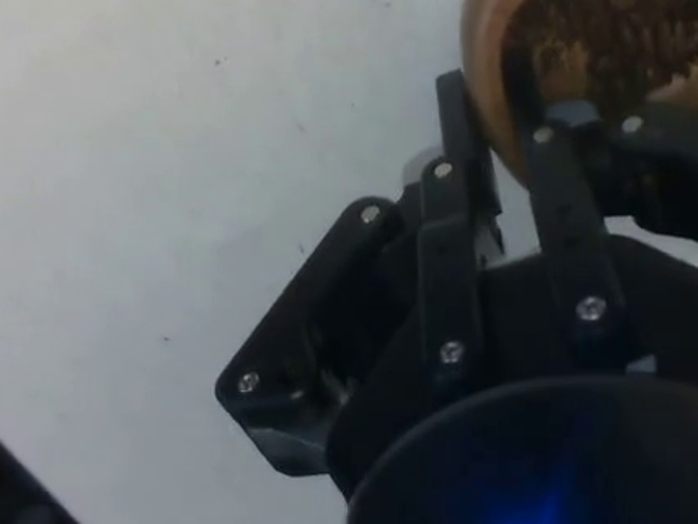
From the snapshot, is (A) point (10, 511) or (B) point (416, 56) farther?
(A) point (10, 511)

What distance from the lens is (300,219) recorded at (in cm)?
48.2

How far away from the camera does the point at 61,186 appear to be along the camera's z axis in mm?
512

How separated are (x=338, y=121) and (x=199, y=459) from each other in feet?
0.891

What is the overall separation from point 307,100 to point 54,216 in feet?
0.552

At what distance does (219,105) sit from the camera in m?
0.455

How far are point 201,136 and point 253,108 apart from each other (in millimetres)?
33

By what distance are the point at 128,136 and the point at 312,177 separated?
0.093 m

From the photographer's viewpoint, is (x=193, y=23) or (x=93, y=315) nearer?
(x=193, y=23)

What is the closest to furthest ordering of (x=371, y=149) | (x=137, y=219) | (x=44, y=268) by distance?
(x=371, y=149), (x=137, y=219), (x=44, y=268)

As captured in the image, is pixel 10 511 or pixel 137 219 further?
pixel 10 511

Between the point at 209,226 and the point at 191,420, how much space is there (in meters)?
0.152

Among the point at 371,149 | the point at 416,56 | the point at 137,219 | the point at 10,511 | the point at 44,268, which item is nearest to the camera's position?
the point at 416,56

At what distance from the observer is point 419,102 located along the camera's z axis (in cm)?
42.4

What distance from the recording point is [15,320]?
1.927 ft

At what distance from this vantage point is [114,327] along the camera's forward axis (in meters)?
0.567

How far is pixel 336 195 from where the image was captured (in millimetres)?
467

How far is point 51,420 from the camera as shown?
0.638m

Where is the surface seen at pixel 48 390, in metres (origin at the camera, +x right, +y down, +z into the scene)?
(-0.185, 0.079, 0.619)

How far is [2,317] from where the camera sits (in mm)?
588

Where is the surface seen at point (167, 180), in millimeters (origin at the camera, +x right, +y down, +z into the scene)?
(-90, -40, 490)

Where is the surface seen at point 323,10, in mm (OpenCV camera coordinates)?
(-10, -104, 411)

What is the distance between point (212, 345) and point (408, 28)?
22.9 cm
